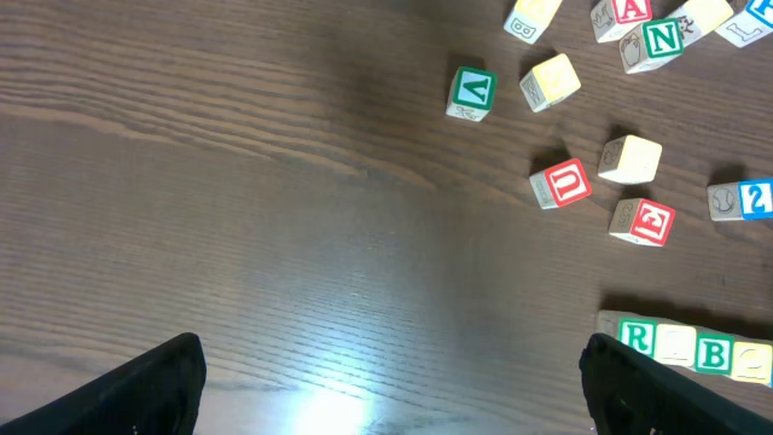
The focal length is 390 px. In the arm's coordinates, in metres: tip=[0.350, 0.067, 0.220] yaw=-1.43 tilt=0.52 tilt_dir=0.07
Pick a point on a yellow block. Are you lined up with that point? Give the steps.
Yellow block: at (753, 355)
Going straight down, the gripper lands at: (377, 276)
Offset right in the image ≈ 0.286 m
Offset up in the image ≈ -0.057 m
Image right, in the arm's axes = (cos(yaw), sin(yaw)) = (cos(-1.43), sin(-1.43)) = (0.140, -0.990)
Image up, in the arm's axes = (-sin(yaw), cos(yaw)) = (0.990, 0.140)
Move = offset right · image right + offset up · image up = 0.286 · (0.140, -0.990) + (-0.057) · (0.990, 0.140) = (-0.016, -0.291) m
Target = tip + move = (0.350, 0.067) + (-0.016, -0.291) = (0.334, -0.224) m
Length of the move = √((-0.016)² + (-0.291)²) = 0.291 m
Lined up (within 0.02 m)? 0.291 ≥ 0.02, so no
